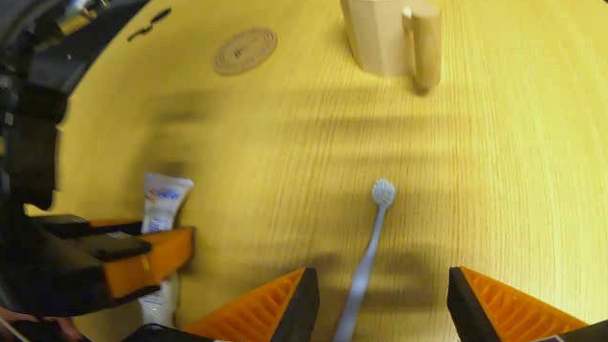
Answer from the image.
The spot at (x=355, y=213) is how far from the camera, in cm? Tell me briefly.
22.8 centimetres, roughly.
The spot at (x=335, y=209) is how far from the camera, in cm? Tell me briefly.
23.5 centimetres, roughly.
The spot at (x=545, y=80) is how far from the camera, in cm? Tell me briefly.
21.4 centimetres, roughly.
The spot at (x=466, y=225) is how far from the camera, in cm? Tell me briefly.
19.4 centimetres, roughly.
